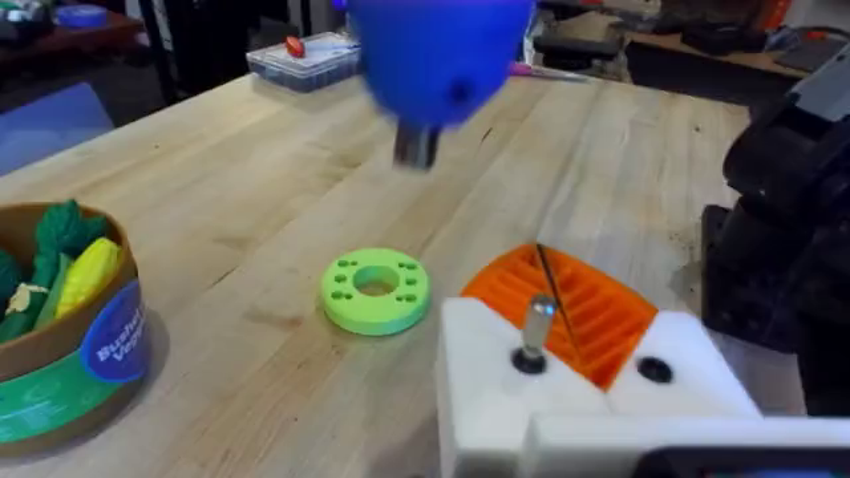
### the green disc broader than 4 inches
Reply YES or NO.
NO

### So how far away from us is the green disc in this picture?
16.2 inches

